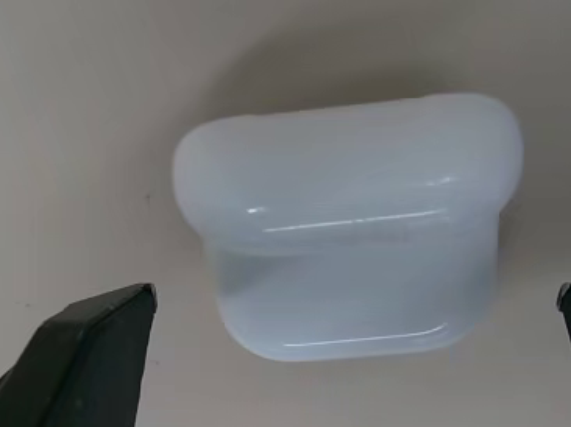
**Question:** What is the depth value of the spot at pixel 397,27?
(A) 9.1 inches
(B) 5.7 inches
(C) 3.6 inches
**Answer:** (C) 3.6 inches

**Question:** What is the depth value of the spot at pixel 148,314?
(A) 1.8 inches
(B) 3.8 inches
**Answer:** (B) 3.8 inches

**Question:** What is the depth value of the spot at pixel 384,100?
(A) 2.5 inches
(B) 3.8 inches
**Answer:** (B) 3.8 inches

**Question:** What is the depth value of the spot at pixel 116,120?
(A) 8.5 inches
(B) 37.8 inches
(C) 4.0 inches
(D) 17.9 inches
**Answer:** (C) 4.0 inches

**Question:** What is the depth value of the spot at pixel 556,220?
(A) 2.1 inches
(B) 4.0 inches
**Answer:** (B) 4.0 inches

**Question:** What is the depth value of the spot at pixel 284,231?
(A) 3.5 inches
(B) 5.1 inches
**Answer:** (A) 3.5 inches

